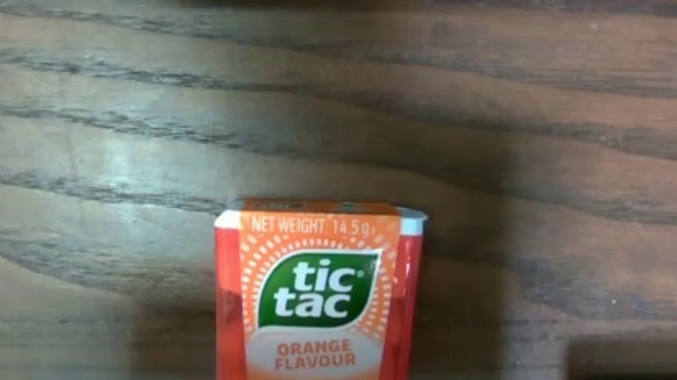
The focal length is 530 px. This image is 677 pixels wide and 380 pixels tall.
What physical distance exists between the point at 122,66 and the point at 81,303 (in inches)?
1.94

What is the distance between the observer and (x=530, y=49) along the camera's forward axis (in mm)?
109

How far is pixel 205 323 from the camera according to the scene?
108 millimetres

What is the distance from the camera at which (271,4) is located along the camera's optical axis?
103 mm

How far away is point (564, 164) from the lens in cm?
11.2

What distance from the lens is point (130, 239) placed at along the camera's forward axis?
0.341 ft

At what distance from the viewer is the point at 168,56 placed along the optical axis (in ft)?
0.34

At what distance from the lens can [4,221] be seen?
101 mm

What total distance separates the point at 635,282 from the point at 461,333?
0.04m

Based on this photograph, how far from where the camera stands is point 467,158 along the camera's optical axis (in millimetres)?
110

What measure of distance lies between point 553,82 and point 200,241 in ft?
0.25

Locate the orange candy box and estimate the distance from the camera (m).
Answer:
[322, 362], 0.098 m

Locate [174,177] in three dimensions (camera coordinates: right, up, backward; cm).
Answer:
(-3.3, 0.3, -10.4)

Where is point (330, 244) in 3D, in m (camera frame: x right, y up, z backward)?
(-0.002, -0.010, -0.096)
